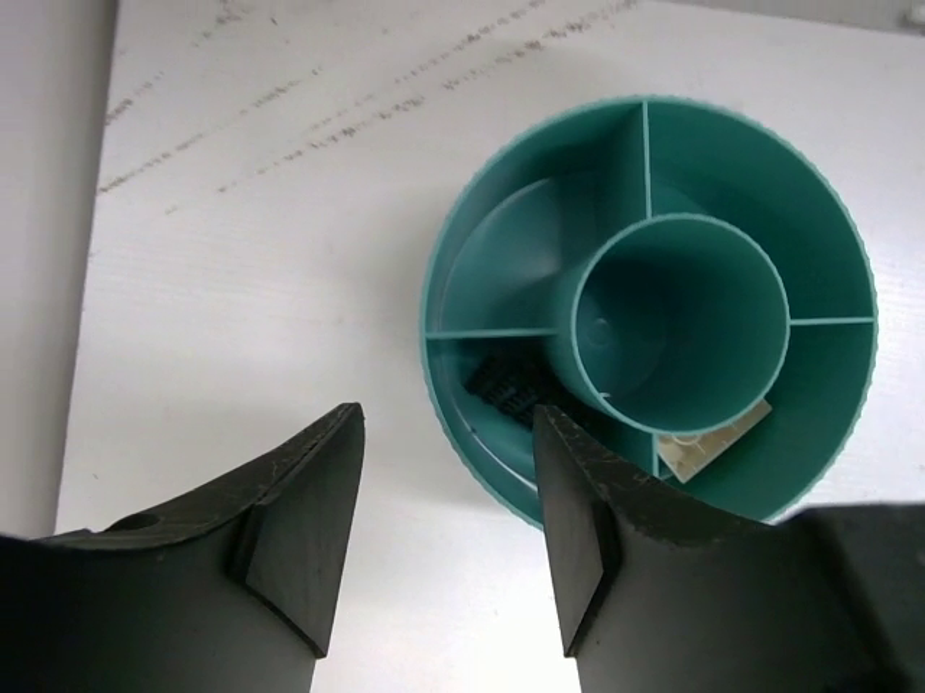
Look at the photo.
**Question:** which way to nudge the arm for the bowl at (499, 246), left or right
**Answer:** Right.

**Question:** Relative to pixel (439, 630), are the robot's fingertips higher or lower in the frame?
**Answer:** Higher.

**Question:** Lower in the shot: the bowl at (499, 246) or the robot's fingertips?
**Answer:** The robot's fingertips.

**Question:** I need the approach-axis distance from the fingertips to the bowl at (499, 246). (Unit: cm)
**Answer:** 10.7 cm.

